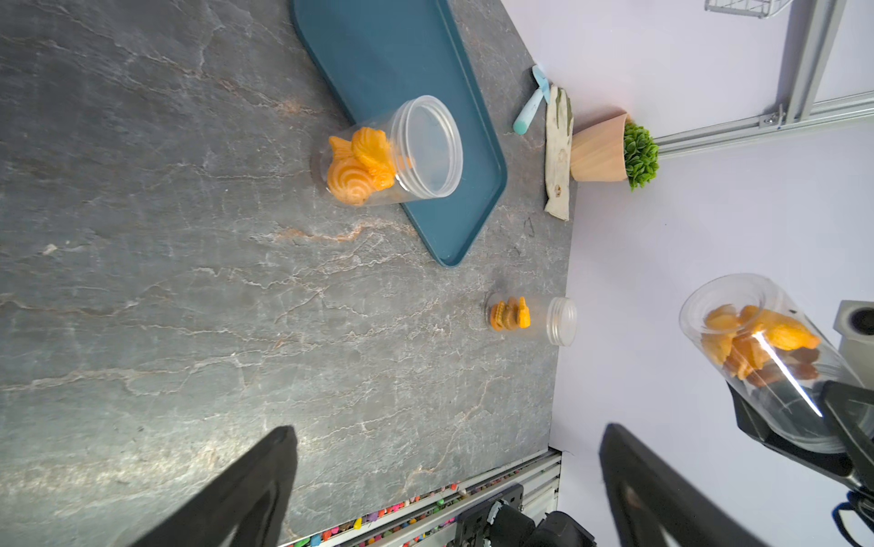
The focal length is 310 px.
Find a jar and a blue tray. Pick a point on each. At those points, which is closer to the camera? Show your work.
Jar: at (396, 158), depth ~ 20.1 cm
Blue tray: at (387, 48), depth ~ 32.7 cm
Compare the depths: 20.1 < 32.7
Closer to the camera: jar
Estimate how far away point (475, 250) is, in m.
0.459
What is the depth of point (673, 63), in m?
0.555
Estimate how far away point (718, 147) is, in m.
0.674
